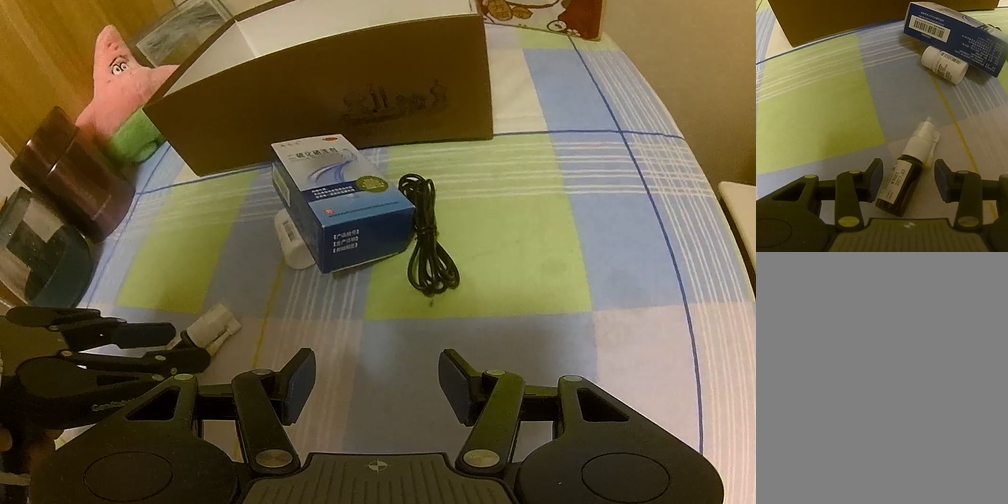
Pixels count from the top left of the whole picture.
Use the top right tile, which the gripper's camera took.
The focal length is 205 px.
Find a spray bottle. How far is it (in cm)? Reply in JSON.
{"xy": [899, 183], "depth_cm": 15.1}
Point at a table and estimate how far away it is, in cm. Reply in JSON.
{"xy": [810, 104], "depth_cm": 21.2}
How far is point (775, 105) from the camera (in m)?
0.21
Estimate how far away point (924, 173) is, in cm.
17.8
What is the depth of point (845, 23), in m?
0.26
